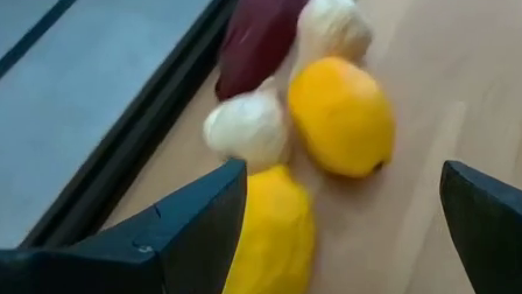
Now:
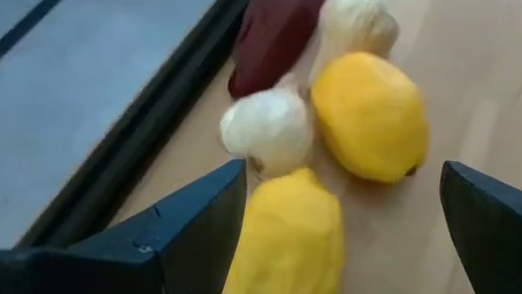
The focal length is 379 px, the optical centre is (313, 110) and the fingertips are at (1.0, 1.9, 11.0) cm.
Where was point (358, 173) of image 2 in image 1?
[330, 169]
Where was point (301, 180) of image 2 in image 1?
[275, 176]
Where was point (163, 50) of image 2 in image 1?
[159, 54]
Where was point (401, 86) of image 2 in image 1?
[366, 90]
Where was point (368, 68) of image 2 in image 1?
[336, 72]
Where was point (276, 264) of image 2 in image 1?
[249, 252]
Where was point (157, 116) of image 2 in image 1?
[152, 116]
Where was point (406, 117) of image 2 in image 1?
[371, 118]
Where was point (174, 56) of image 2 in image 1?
[168, 60]
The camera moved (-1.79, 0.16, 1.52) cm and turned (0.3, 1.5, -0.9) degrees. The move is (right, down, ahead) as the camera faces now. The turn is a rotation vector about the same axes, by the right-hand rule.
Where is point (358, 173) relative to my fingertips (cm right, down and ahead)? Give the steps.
Match in image 1: (330, 169)
Lens distortion: small
With the camera's turn undone = (330, 169) rotated by (-0.3, -1.5, 0.9) degrees = (319, 171)
Shift in x = 319 - 358 = -39 px
Pixels from centre = 319 - 313 = 6 px
Depth = (focal length × move right - pixels from centre × move ahead) / shift = (379 × (-1.79) - 6 × 1.52) / (-39) = (-678.41 - 9.12) / (-39) = -687.53 / (-39) = 17.6 cm
Right of the camera = (x - centre x) × depth / focal length = (358 - 313) × 17.6 / 379 = 2.1 cm
Down from the camera = (y - centre y) × depth / focal length = (173 - 110) × 17.6 / 379 = 2.9 cm
From the fingertips = (right, down, depth) - fingertips = (2.1, 2.9, 17.6) - (1.0, 1.9, 11.0) = (1.1, 1.0, 6.6) cm
Between the fingers? no
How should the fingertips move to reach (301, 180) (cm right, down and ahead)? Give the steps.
Match in image 1: (275, 176)
Lens distortion: small
With the camera's turn undone = (275, 176) rotated by (-0.3, -1.5, 0.9) degrees = (264, 178)
Shift in x = 264 - 301 = -37 px
Pixels from centre = 264 - 313 = -49 px
Depth = (focal length × move right - pixels from centre × move ahead) / shift = (379 × (-1.79) - (-49) × 1.52) / (-37) = (-678.41 - (-74.48)) / (-37) = -603.93 / (-37) = 16.3 cm
Right of the camera = (x - centre x) × depth / focal length = (301 - 313) × 16.3 / 379 = -0.5 cm
Down from the camera = (y - centre y) × depth / focal length = (180 - 110) × 16.3 / 379 = 3.0 cm
From the fingertips = (right, down, depth) - fingertips = (-0.5, 3.0, 16.3) - (1.0, 1.9, 11.0) = (-1.5, 1.1, 5.3) cm
Between the fingers? no
